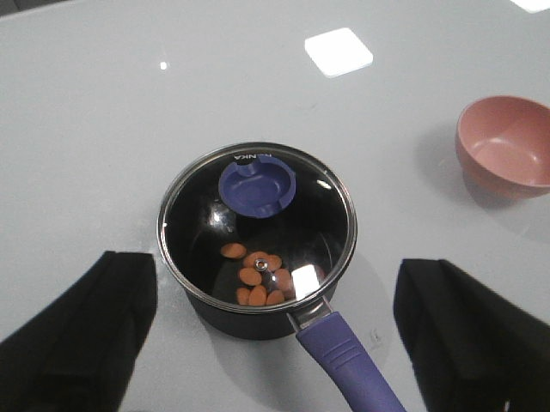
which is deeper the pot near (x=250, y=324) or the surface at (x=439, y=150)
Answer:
The surface at (x=439, y=150) is deeper.
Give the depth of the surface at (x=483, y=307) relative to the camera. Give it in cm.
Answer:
I'd estimate 8 cm.
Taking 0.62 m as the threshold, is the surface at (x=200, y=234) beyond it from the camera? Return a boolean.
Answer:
False
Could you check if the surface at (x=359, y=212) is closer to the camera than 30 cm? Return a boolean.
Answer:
False
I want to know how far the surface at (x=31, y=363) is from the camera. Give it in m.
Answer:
0.07 m.
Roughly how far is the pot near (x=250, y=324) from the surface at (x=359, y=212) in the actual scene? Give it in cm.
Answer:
Roughly 19 cm.
